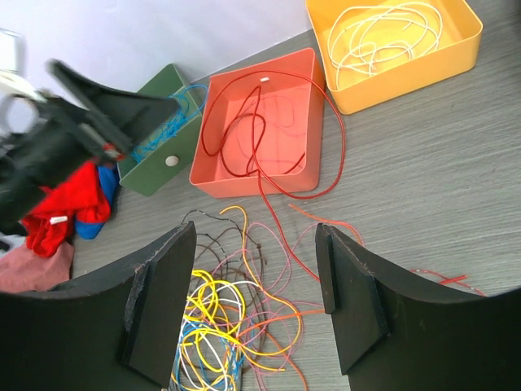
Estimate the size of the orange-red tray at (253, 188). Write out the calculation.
Real size ≈ 21.0 cm
Opposite edges: (253, 196), (262, 63)
Size in pixels = sqrt((262 - 253)^2 + (196 - 63)^2) = 133 px
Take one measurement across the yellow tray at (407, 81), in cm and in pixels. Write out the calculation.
Real size ≈ 22.0 cm
Opposite edges: (321, 57), (477, 57)
Size in pixels = 477 - 321 = 156 px
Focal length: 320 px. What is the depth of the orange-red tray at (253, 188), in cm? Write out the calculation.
Depth = focal length * real size / size in pixels = 320 * 21.0 / 133 = 50.5 cm
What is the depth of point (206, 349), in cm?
41.9
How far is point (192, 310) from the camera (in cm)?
43.6
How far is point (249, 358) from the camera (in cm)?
37.5
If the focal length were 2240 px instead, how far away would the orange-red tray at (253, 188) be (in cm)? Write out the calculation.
Depth = focal length * real size / size in pixels = 2240 * 21.0 / 133 = 353.7 cm
